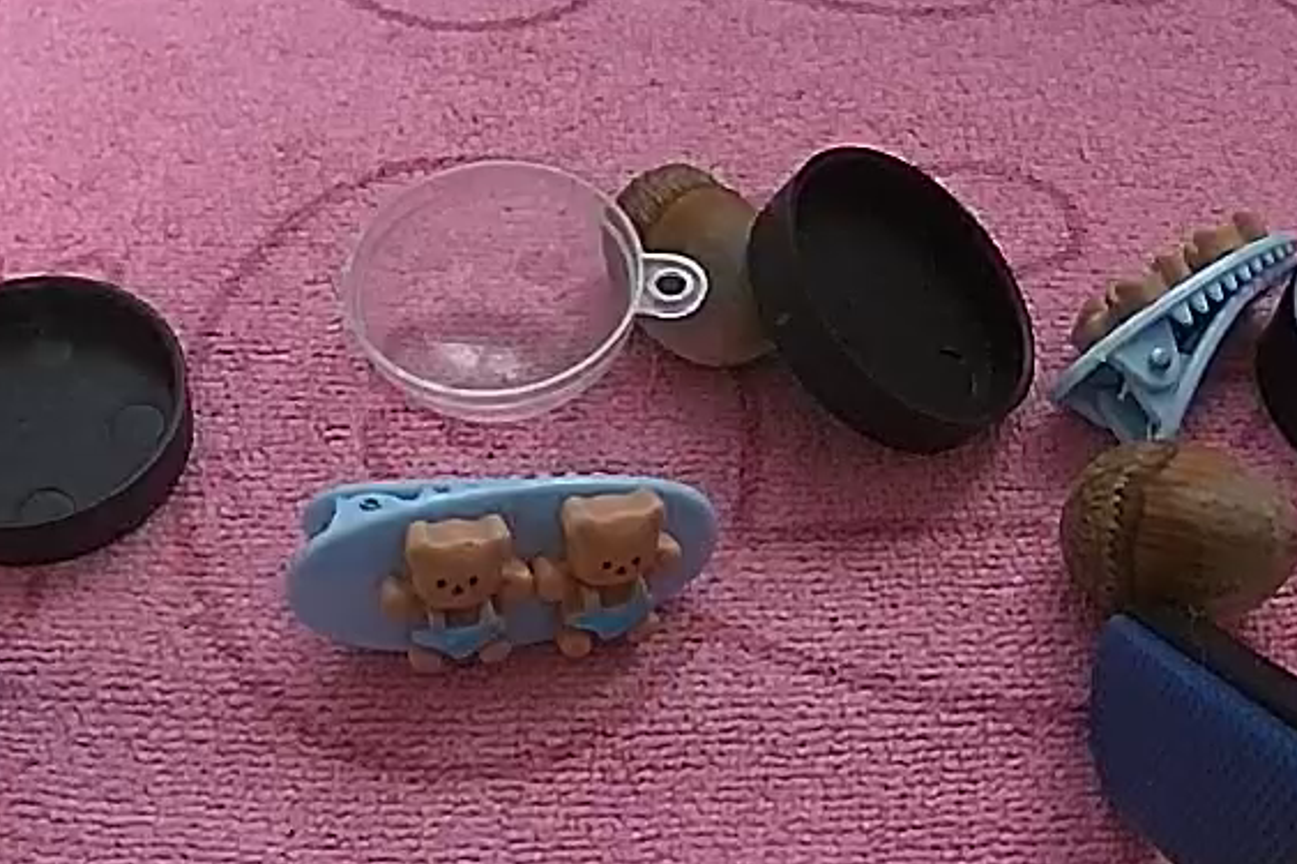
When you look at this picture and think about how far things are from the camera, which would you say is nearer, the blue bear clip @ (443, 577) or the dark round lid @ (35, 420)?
The nearer one is the blue bear clip.
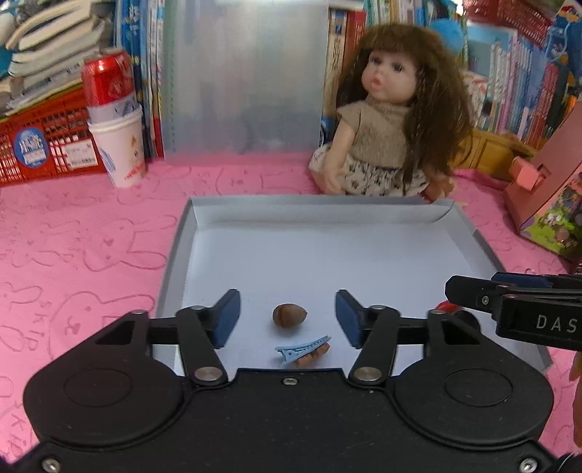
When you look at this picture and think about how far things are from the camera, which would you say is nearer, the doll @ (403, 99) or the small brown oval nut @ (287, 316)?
The nearer one is the small brown oval nut.
